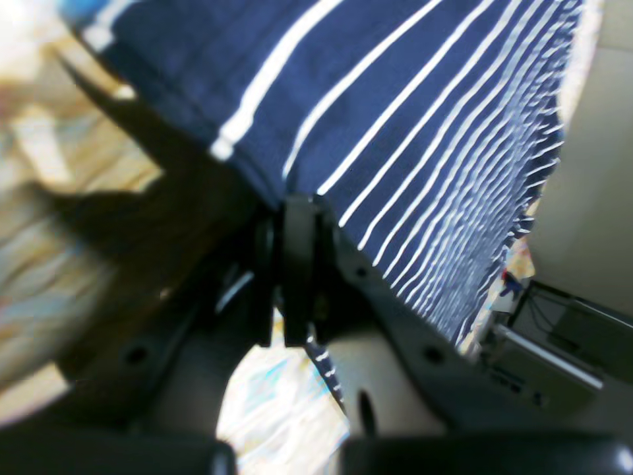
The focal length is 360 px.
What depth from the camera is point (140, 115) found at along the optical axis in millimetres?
80

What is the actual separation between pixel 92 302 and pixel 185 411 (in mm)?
44

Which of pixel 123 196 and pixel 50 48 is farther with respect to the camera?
pixel 123 196

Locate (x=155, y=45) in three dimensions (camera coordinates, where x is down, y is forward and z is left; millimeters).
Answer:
(-41, 75, 35)

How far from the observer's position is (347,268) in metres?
0.088

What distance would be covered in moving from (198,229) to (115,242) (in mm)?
24

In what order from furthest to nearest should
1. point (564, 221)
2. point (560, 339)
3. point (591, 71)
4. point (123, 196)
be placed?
point (560, 339), point (564, 221), point (591, 71), point (123, 196)

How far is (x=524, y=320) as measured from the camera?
6.057 feet

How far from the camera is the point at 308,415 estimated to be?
0.231m

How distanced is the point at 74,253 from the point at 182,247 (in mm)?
29

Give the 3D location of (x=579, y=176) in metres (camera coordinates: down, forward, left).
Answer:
(-0.134, 0.821, -0.576)

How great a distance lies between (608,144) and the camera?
2.428ft

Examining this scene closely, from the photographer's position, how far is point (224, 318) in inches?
3.27

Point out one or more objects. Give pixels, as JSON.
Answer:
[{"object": "T-shirt", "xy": [393, 113]}]

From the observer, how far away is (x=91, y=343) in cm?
9.3

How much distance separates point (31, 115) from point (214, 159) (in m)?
0.042

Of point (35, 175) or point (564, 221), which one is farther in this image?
point (564, 221)

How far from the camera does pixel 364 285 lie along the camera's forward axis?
0.082 meters
